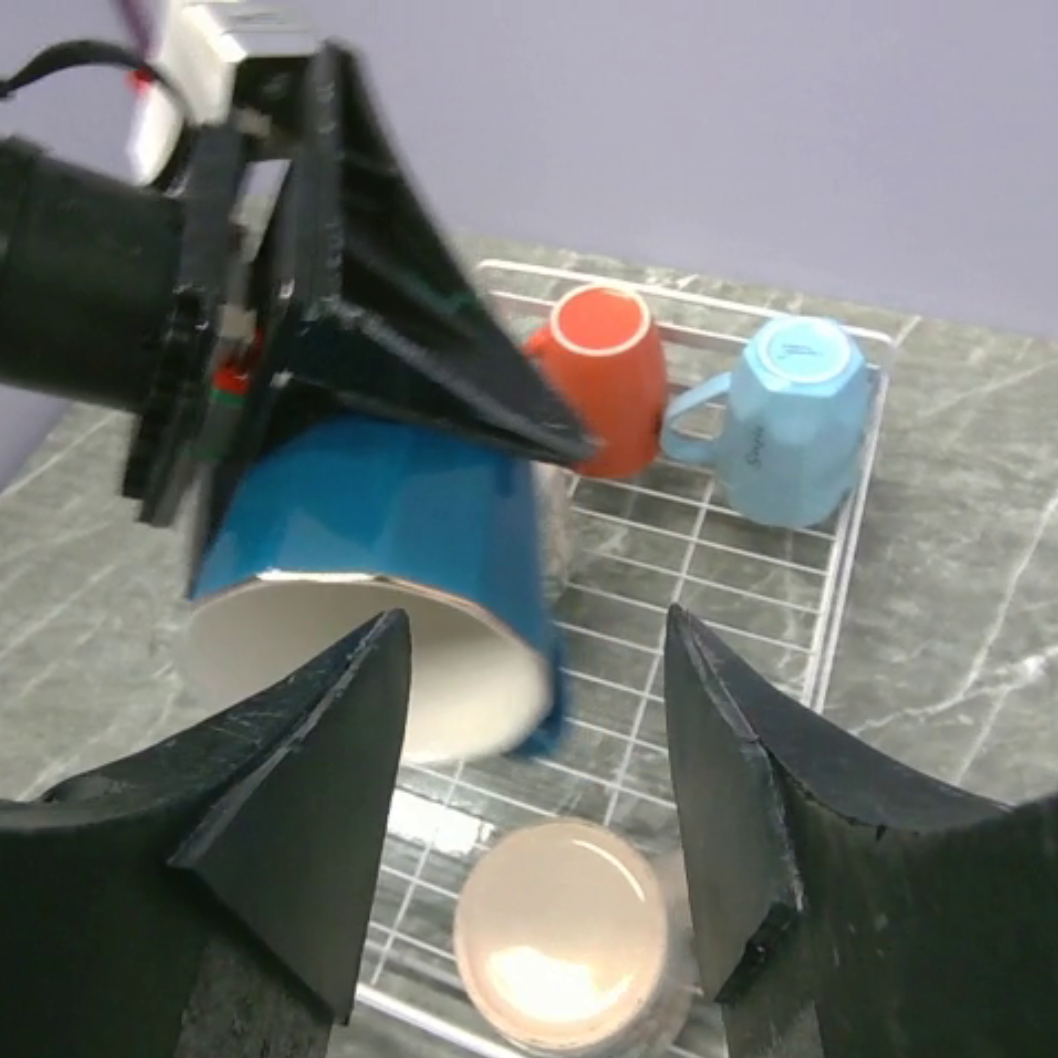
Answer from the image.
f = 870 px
Prompt: i wonder if the light blue mug at <784, 454> is wider than 70 millimetres
True or false?
Response: true

Prompt: which is deeper the light blue mug at <784, 454> or the rack at <658, 541>
Response: rack

Prompt: What is the distance between the camera and the orange mug at <598, 348> (millimetres)? Digits only.
Response: 484

Prompt: How far is the light blue mug at <784, 454> located from the orange mug at <598, 348> (millimetres)? Digits only.
Response: 118

